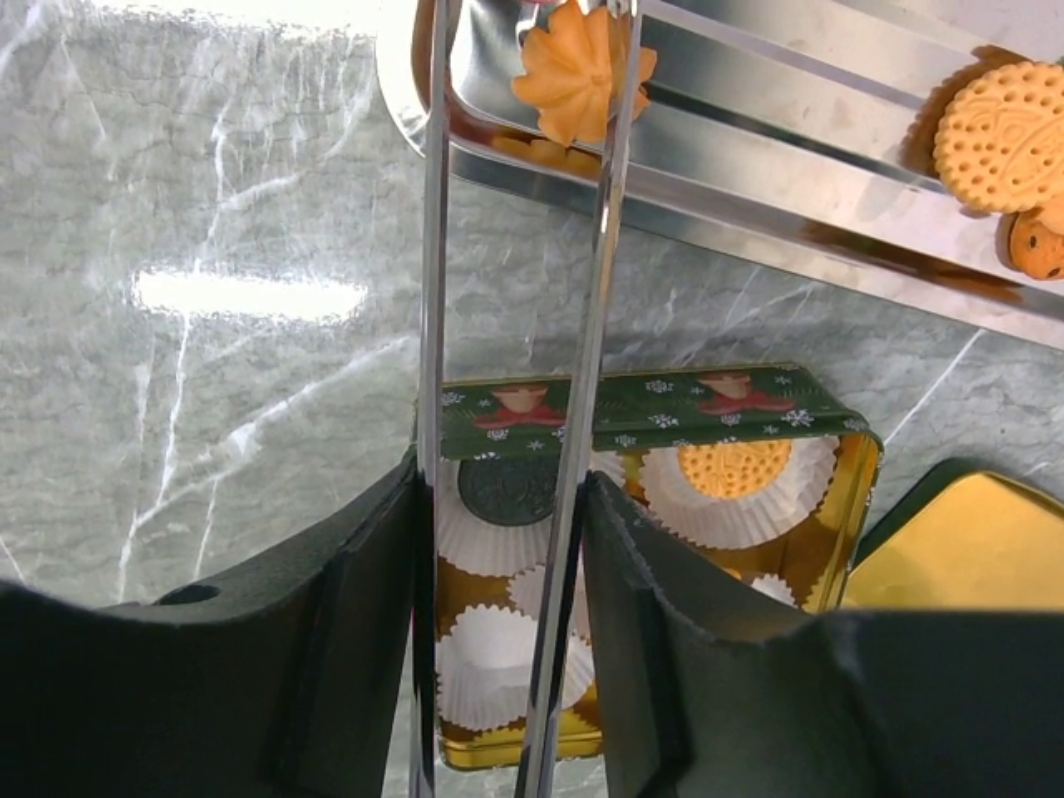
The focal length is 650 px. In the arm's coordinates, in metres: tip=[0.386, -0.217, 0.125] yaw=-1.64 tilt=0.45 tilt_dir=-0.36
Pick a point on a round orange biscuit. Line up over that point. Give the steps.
Round orange biscuit: pixel (999, 142)
Going straight down, the gripper lands at: (478, 323)
Offset right in the picture ≈ 0.175 m
Offset up in the picture ≈ 0.066 m
Picture right, in the arm's axes = (cos(yaw), sin(yaw)) = (cos(-1.64), sin(-1.64)) = (-0.069, -0.998)
Picture up, in the arm's axes = (-sin(yaw), cos(yaw)) = (0.998, -0.069)
Move = offset right × picture right + offset up × picture up = 0.175 × (-0.069, -0.998) + 0.066 × (0.998, -0.069) = (0.054, -0.179) m
Goal = tip + move = (0.386, -0.217) + (0.054, -0.179) = (0.440, -0.396) m
Length of the move = √(0.054² + (-0.179)²) = 0.187 m
Lined up before moving (within 0.02 m)? 0.187 ≥ 0.02, so no
